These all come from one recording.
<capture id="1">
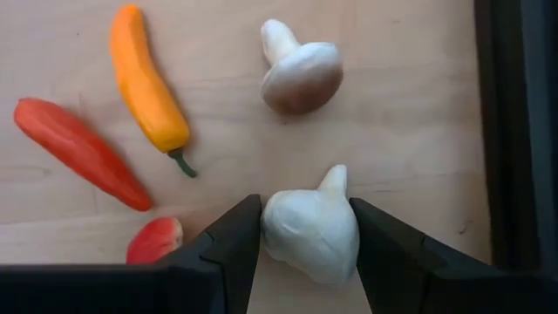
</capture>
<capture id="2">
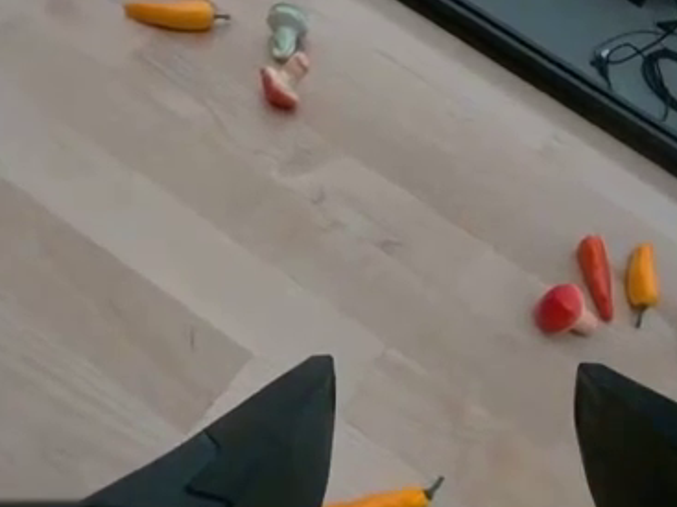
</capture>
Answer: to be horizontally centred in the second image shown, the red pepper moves left.
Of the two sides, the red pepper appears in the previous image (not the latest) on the left.
